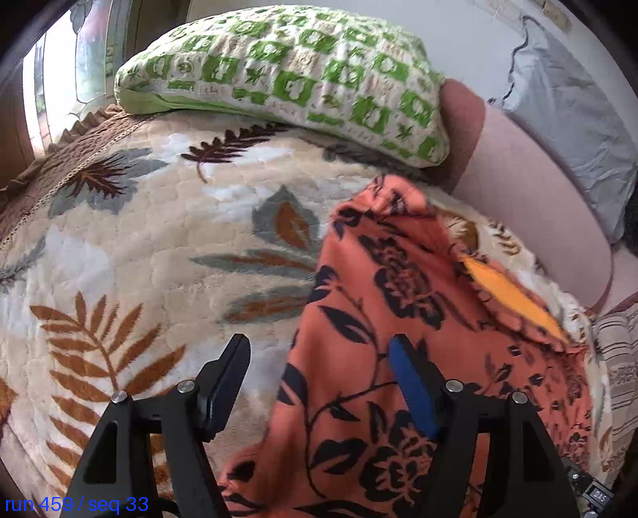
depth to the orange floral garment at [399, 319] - 132 millimeters
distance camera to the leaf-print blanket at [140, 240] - 144 millimeters
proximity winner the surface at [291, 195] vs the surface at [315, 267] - the surface at [315, 267]
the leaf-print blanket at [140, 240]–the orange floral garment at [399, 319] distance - 184 millimeters
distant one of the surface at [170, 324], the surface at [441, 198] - the surface at [441, 198]
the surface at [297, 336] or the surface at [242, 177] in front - the surface at [297, 336]
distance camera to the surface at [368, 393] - 102 millimeters
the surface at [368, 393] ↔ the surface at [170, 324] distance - 113 millimeters
